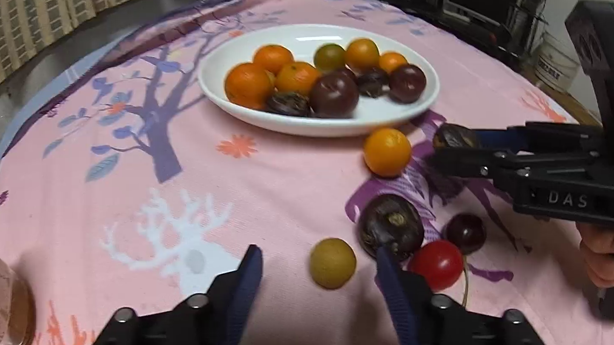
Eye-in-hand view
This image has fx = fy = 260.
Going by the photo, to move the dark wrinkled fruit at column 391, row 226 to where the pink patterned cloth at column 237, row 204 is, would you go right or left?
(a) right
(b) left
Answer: (b) left
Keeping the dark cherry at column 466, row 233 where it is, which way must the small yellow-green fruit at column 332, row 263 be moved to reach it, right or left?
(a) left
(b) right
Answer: (b) right
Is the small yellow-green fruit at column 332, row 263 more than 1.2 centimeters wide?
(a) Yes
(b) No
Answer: (a) Yes
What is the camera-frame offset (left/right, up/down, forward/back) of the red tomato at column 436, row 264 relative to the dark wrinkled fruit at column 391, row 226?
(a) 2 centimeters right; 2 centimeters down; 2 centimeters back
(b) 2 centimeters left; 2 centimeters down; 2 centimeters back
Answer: (a) 2 centimeters right; 2 centimeters down; 2 centimeters back
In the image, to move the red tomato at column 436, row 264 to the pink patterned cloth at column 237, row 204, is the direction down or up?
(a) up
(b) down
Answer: (a) up
